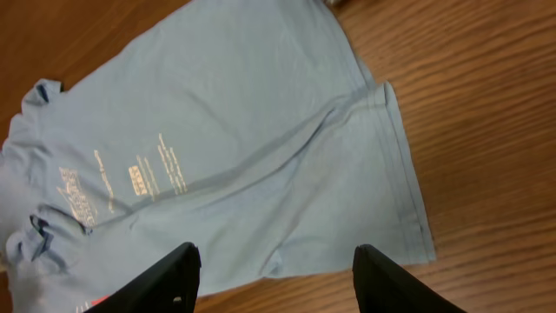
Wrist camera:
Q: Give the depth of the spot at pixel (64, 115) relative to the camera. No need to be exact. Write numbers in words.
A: seventeen inches
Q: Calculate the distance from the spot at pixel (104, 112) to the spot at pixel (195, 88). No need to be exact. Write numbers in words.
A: six inches
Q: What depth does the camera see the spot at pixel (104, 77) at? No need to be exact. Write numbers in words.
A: fifteen inches
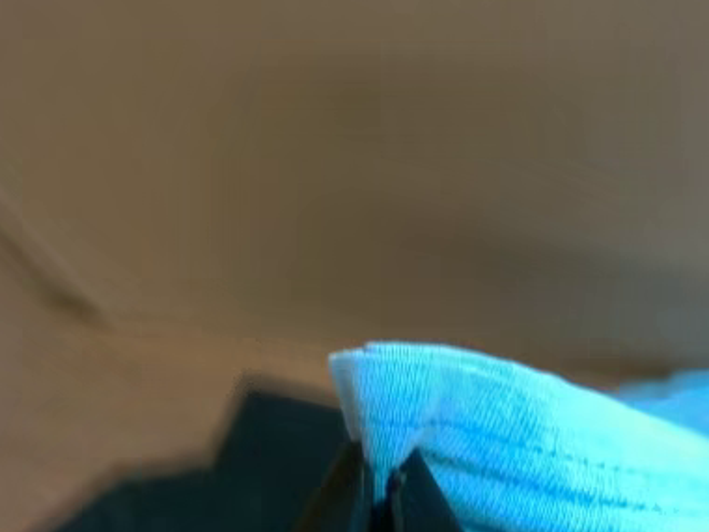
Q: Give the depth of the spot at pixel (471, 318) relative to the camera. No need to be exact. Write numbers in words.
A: nineteen inches
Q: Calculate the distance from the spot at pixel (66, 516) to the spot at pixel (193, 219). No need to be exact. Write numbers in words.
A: ten inches
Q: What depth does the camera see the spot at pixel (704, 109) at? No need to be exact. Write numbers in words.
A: ten inches
